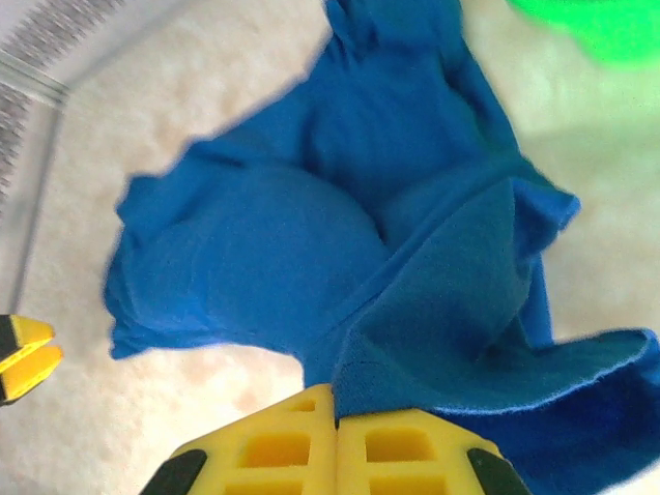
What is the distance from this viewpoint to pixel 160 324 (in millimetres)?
386

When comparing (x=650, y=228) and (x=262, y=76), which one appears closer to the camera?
(x=650, y=228)

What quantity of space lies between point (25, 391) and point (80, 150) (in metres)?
0.422

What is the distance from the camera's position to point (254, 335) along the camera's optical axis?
286mm

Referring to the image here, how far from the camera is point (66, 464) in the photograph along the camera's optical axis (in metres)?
0.482

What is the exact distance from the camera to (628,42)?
0.713 ft

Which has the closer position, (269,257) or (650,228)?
(650,228)

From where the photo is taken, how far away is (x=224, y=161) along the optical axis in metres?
0.375

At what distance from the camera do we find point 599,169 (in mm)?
244

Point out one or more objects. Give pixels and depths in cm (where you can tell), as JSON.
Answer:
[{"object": "blue cloth", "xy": [434, 342]}, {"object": "shirt", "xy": [259, 259], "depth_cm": 28.8}]

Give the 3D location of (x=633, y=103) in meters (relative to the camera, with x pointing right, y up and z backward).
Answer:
(0.182, 0.087, -0.242)

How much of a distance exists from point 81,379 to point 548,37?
60.7cm

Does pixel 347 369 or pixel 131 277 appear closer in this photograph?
pixel 347 369

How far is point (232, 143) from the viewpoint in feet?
1.236

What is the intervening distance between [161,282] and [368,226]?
20.6cm

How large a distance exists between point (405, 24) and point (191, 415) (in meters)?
0.390

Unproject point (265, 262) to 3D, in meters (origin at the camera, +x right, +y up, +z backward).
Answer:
(-0.045, -0.011, -0.284)

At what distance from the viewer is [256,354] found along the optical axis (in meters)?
0.359
